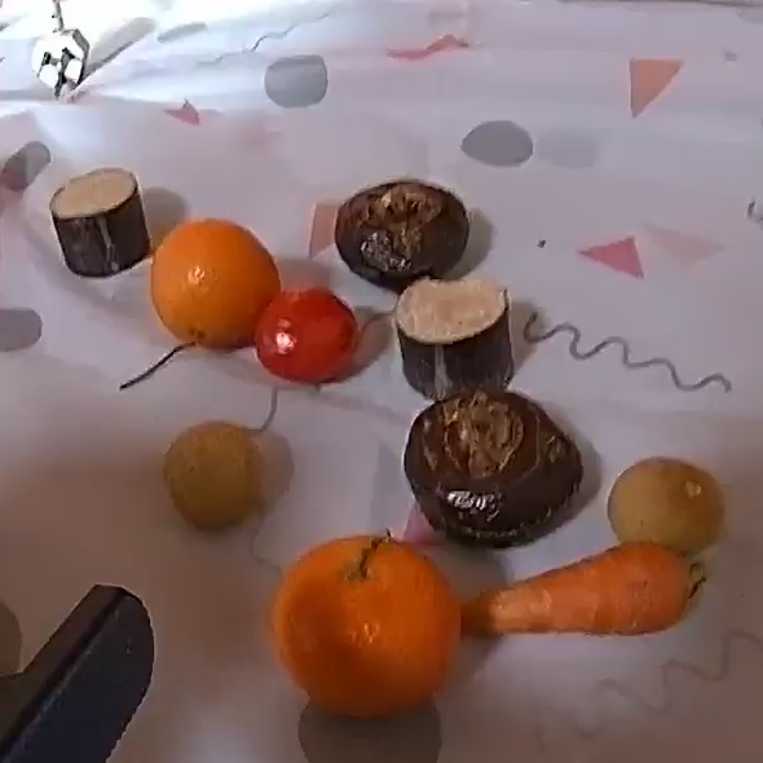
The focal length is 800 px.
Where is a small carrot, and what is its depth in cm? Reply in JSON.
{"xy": [634, 586], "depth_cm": 16.9}
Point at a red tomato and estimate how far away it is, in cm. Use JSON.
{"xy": [303, 330], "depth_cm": 22.5}
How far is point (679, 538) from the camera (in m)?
0.181
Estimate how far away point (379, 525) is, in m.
0.198
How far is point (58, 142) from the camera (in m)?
0.320
